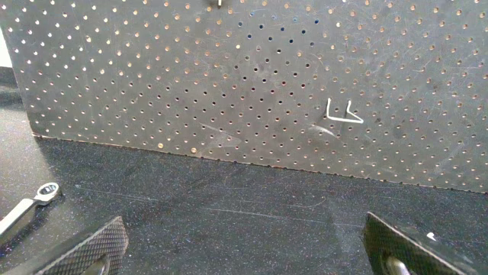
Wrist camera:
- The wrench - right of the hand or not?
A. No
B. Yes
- A
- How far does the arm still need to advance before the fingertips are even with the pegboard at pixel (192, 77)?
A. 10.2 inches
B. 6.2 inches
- A
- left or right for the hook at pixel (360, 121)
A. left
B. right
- B
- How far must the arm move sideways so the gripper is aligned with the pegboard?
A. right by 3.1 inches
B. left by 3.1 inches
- B
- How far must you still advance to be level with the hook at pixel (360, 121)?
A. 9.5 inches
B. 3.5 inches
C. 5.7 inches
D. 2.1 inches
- A
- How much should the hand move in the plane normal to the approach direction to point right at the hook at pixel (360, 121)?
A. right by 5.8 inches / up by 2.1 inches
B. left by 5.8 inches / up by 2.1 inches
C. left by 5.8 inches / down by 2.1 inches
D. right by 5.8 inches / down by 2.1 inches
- D
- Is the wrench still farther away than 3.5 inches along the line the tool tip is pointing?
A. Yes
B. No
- A
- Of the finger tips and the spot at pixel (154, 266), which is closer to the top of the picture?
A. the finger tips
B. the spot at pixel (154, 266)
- A
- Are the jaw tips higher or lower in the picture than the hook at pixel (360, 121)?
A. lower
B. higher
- A
